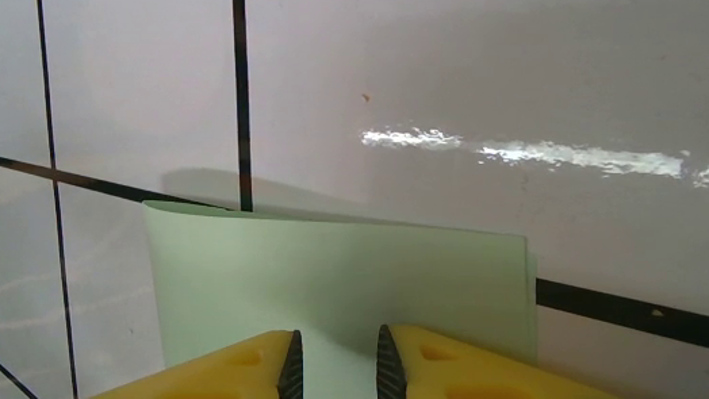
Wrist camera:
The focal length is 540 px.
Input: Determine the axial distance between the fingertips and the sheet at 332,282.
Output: 1.3 cm
